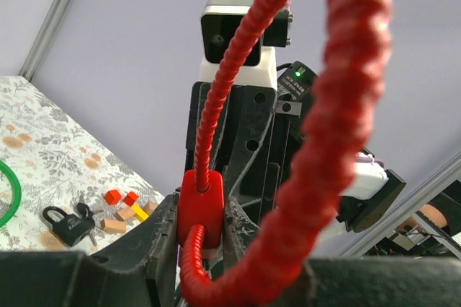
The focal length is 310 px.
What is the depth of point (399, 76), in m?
0.70
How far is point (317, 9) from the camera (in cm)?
70.1
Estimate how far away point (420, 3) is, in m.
0.65
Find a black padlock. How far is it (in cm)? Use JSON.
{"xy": [71, 228], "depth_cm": 55.5}
